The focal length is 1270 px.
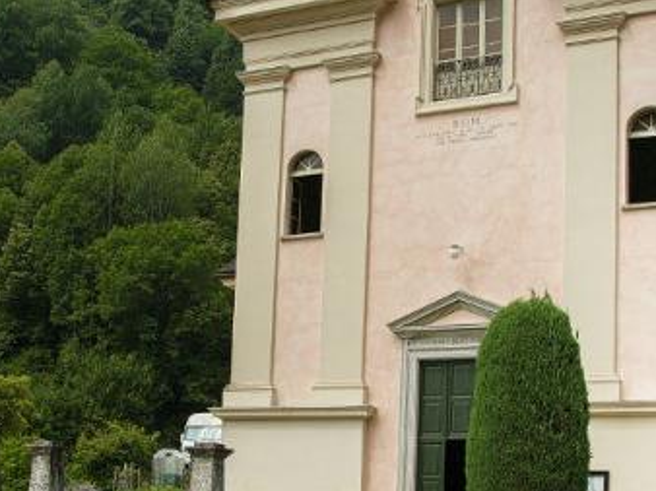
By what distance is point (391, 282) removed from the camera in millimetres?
18603

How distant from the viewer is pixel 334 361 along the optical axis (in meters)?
18.6

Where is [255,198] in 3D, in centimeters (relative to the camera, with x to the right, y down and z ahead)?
(-114, -72, 1999)

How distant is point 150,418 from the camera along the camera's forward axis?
63910 millimetres

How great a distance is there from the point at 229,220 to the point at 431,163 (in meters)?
53.0

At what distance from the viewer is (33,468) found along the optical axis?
46.3 feet

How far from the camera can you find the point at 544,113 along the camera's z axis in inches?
711

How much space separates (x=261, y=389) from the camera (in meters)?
19.0

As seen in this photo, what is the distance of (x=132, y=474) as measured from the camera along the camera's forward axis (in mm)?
41228

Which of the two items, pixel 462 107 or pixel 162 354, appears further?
pixel 162 354

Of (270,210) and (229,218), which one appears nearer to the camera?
(270,210)

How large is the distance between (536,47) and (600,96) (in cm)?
129

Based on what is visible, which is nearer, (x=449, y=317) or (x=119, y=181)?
(x=449, y=317)

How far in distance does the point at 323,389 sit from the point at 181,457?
2726cm

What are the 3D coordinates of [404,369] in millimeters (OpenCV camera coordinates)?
(1098, 1779, 18162)

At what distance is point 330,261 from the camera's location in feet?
62.3

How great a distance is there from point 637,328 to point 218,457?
718 centimetres

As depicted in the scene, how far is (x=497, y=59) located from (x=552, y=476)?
7657mm

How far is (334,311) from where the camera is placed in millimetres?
18760

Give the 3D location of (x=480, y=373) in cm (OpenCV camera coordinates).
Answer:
(165, 139, 1375)

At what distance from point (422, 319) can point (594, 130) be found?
3.56 meters
